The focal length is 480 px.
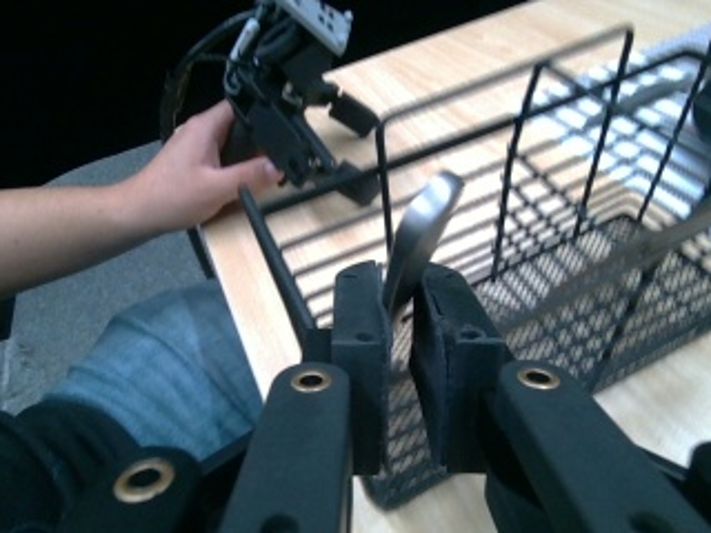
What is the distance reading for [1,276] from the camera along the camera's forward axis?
33.7 cm

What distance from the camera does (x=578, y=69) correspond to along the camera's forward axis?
0.451 m

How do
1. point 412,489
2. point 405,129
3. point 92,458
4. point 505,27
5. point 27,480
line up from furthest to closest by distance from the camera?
point 505,27, point 405,129, point 92,458, point 27,480, point 412,489

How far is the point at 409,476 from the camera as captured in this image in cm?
20.5

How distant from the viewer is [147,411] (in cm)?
34.7

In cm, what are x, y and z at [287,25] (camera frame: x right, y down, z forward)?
(-4.2, -15.1, 30.0)

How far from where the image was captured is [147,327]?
0.404 meters

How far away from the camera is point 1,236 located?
1.078ft

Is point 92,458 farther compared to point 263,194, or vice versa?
point 263,194

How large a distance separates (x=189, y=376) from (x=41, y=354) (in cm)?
104.9

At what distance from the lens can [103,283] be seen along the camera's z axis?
1.319 m

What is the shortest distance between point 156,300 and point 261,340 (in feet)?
0.625

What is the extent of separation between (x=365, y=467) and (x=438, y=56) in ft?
1.666

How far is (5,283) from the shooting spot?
1.122ft

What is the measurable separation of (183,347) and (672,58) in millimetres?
363

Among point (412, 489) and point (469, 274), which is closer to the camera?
point (412, 489)

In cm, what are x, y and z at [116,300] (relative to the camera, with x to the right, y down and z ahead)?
(-63.2, 9.1, 127.2)
